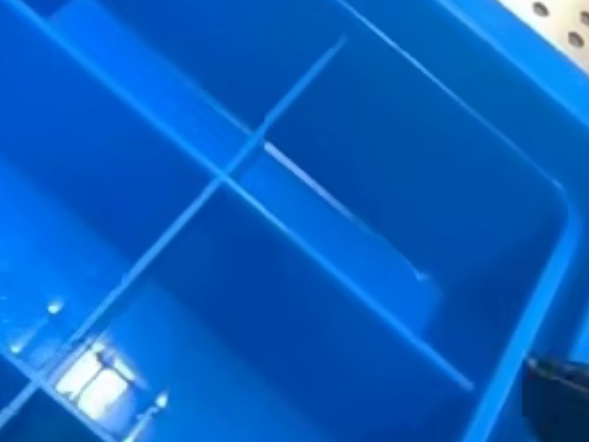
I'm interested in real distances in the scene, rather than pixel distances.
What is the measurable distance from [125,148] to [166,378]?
43 millimetres

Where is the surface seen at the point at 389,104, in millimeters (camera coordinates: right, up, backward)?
(18, 23, -193)

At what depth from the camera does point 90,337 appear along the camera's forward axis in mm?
160

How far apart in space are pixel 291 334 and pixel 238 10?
0.235ft

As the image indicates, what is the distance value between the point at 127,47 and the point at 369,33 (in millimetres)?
54

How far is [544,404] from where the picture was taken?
102mm

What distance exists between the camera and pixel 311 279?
0.518 feet

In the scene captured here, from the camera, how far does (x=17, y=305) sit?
0.159 m

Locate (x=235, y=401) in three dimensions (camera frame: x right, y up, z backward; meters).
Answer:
(-0.011, -0.034, -0.169)

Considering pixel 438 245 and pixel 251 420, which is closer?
pixel 251 420

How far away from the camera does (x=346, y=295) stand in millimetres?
156

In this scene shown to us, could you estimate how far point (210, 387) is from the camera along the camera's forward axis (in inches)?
6.62

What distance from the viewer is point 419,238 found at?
0.678 ft

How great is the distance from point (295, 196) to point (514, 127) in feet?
0.156

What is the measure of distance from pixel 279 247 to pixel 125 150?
0.106 feet

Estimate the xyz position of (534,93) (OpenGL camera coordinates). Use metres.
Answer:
(0.044, 0.023, -0.181)

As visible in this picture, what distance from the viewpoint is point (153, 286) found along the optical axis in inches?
6.80

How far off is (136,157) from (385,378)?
5.8 centimetres

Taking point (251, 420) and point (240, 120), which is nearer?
point (251, 420)

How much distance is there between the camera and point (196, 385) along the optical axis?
16.7 centimetres
